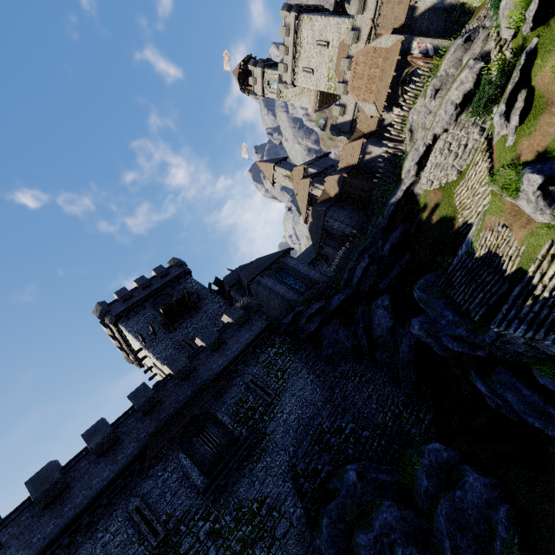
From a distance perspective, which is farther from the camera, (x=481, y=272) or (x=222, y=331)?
(x=222, y=331)

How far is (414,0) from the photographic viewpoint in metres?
24.2

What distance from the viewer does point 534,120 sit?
38.3ft

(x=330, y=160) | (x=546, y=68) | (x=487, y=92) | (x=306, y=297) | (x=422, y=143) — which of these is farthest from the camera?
(x=330, y=160)

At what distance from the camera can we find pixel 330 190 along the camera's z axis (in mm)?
34344

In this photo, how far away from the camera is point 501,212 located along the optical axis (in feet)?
43.7

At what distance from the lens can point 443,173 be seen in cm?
2012

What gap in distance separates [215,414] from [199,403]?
1.44m

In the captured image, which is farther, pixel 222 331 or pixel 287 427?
pixel 222 331

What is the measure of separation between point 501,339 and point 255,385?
15.0 metres

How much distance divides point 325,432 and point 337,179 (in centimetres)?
2613

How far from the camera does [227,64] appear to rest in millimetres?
65000

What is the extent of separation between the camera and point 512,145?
12.7 metres

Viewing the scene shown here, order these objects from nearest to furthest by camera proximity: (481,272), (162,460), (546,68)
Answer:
(546,68)
(481,272)
(162,460)

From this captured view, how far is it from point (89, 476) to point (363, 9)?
181 ft

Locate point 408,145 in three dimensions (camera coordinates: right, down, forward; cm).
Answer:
(1014, -1021, 2142)

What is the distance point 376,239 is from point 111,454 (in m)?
24.3

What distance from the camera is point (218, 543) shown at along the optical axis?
14445 mm

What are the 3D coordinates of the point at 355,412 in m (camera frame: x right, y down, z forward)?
(5.34, 9.18, 18.89)

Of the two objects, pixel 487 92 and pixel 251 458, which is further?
pixel 251 458

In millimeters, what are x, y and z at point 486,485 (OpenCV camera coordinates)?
(9156, 9081, 12133)

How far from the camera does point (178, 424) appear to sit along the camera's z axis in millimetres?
17406

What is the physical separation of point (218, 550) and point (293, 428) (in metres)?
7.05
